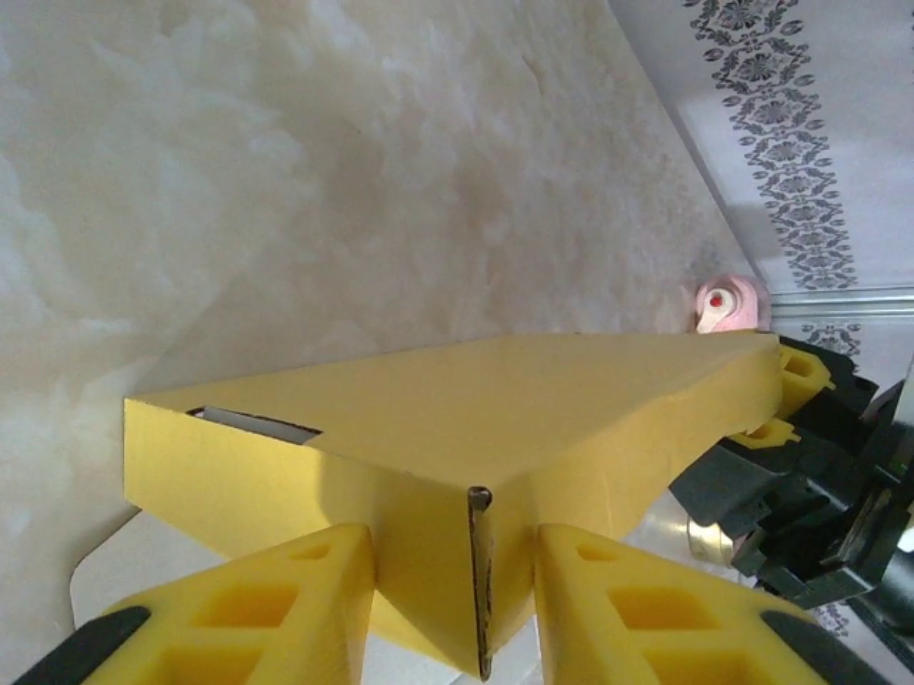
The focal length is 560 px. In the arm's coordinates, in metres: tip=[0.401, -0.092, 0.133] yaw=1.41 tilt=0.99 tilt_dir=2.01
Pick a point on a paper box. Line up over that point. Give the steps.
Paper box: pixel (452, 448)
Spot straight below the gripper: (452, 552)
Error right in the picture ≈ 0.006 m
Error up in the picture ≈ 0.016 m
Picture right, in the arm's axes = (cos(yaw), sin(yaw)) = (cos(1.41), sin(1.41)) = (0.160, 0.987)
Picture up, in the arm's axes = (-sin(yaw), cos(yaw)) = (-0.987, 0.160)
Move = error right * picture right + error up * picture up = 0.006 * (0.160, 0.987) + 0.016 * (-0.987, 0.160) = (-0.015, 0.008) m
Goal = tip + move = (0.401, -0.092) + (-0.015, 0.008) = (0.386, -0.084) m
Distance to move = sqrt((-0.015)^2 + 0.008^2) = 0.017 m
Lined up before moving (within 0.02 m)? 0.017 < 0.02, so yes
